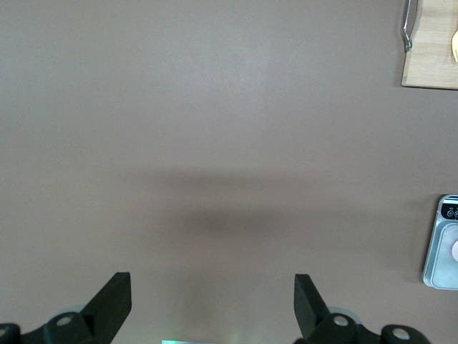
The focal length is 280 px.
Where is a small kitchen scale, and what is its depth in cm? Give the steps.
Position in the image: (441, 266)
Edges: (440, 199), (440, 289)
Size in the image = 289 − 199 = 90 px
True size ≈ 19.2 cm
Distance from the camera = focal length × true size / size in the image = 280 × 19.2 / 90 = 59.7 cm
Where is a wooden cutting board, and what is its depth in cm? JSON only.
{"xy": [430, 66], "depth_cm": 50.6}
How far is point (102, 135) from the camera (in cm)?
54.5
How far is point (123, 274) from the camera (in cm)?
14.9
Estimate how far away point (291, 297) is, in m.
0.615
